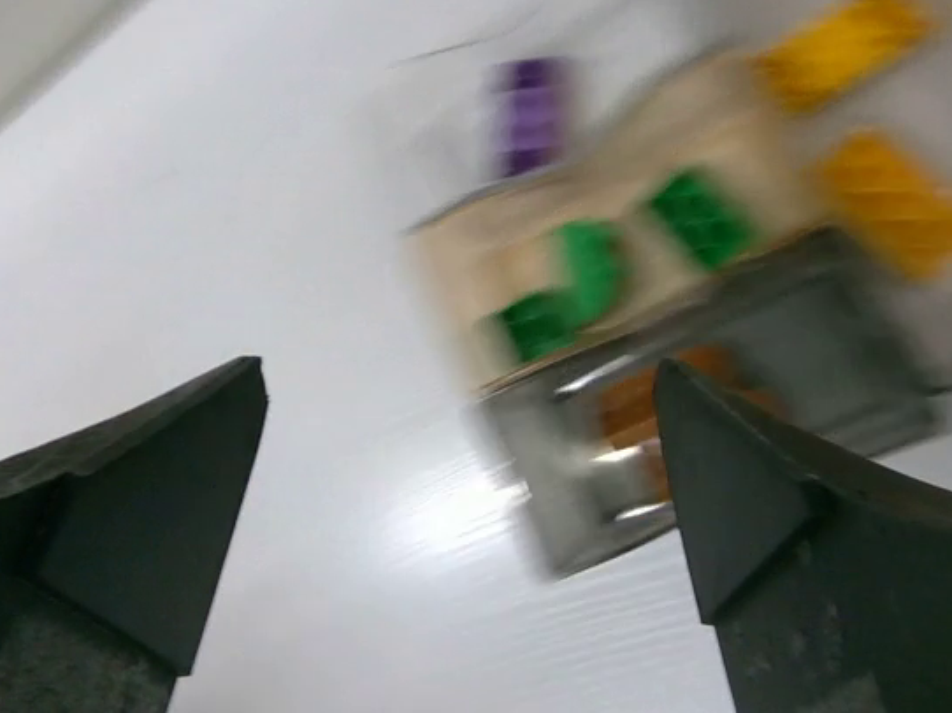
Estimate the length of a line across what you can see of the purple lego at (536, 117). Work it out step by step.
True size: about 3.1 cm
Edge pixels: (501, 117), (562, 117)
Size in the image = 562 - 501 = 61 px
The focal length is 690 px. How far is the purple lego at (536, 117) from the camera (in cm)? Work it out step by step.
Distance from the camera = focal length * true size / size in the image = 690 * 3.1 / 61 = 35.1 cm
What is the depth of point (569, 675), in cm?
33.2
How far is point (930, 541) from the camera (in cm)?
5.6
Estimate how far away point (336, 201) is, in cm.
42.0
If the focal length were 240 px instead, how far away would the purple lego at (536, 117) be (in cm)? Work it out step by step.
Distance from the camera = focal length * true size / size in the image = 240 * 3.1 / 61 = 12.2 cm
